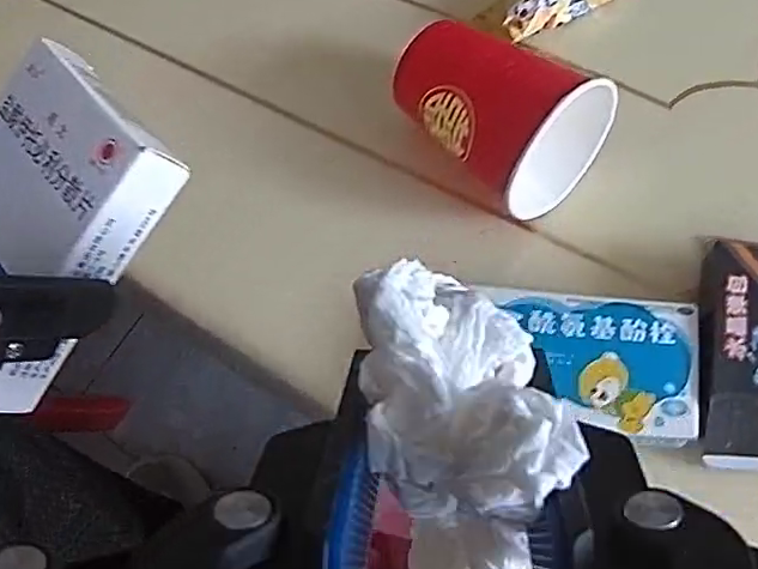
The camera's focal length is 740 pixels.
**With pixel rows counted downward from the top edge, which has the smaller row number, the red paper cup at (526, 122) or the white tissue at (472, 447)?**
The red paper cup.

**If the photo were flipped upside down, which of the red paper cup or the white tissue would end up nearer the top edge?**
The white tissue.

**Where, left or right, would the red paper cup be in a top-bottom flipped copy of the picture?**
Right.

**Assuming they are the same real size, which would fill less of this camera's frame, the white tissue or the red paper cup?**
The red paper cup.

